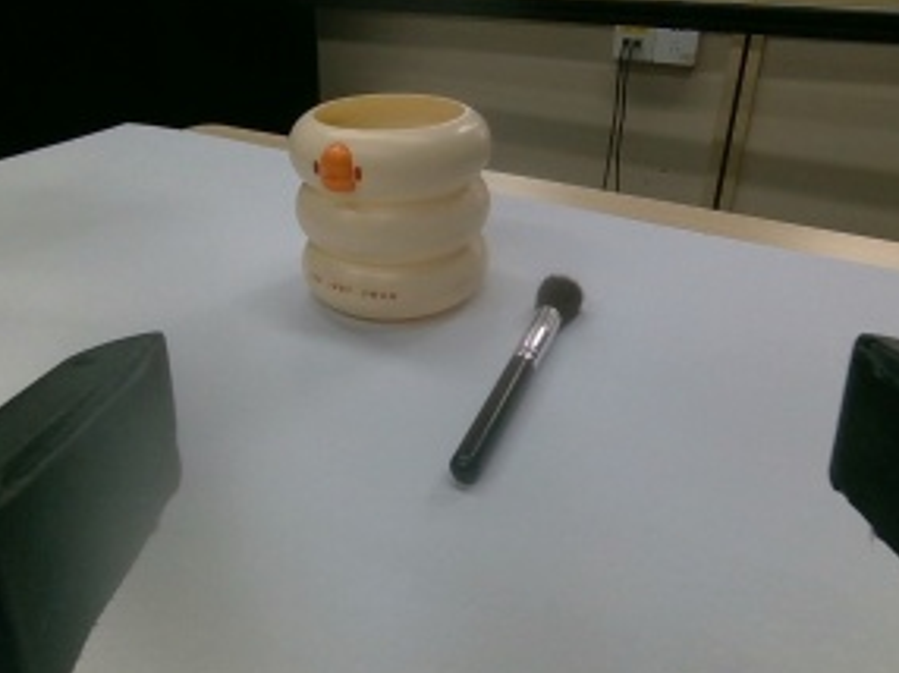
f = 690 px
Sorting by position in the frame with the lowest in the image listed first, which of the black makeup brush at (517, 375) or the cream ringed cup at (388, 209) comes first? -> the black makeup brush
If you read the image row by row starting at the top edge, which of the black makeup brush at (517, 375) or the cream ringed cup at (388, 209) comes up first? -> the cream ringed cup
